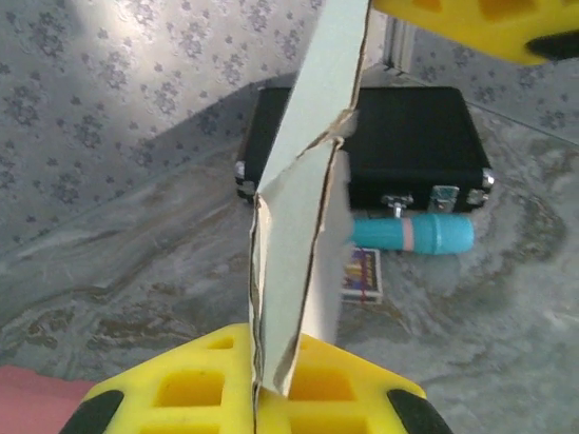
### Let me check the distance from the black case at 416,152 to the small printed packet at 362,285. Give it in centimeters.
18.1 centimeters

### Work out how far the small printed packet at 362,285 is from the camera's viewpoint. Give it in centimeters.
42.0 centimeters

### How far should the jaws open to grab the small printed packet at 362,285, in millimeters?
36 millimeters

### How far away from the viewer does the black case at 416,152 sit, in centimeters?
49.2 centimeters

